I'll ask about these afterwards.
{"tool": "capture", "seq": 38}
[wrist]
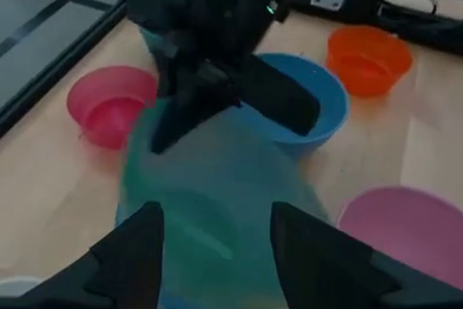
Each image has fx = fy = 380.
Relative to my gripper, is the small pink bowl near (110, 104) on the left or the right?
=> Left
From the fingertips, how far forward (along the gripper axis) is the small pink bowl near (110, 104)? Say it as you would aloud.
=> Forty-two centimetres
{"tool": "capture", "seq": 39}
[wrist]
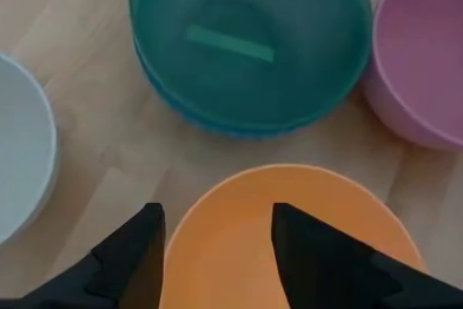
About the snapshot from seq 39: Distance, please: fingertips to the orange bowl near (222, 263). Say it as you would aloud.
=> Twenty centimetres
